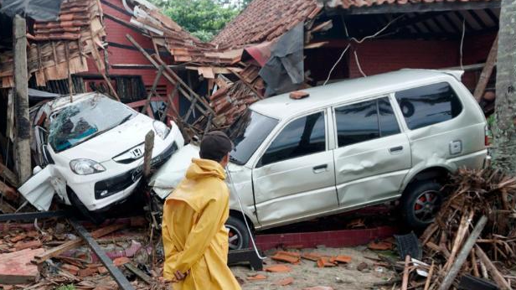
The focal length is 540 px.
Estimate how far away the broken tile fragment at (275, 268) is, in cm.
689.1
